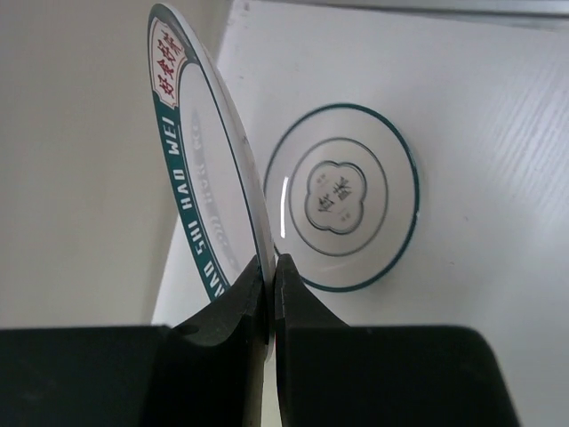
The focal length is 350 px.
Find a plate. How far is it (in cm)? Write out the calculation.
Pixel: (342, 178)
Endpoints: (326, 106), (360, 287)
Apparent span = sqrt((360 - 326)^2 + (287 - 106)^2) = 184 px
Actual span ≈ 18.6 cm
Distance from the camera = focal length * actual span / apparent span = 350 * 18.6 / 184 = 35.4 cm
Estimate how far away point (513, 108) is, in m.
0.254
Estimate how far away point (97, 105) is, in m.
0.434
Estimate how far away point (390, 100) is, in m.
0.319
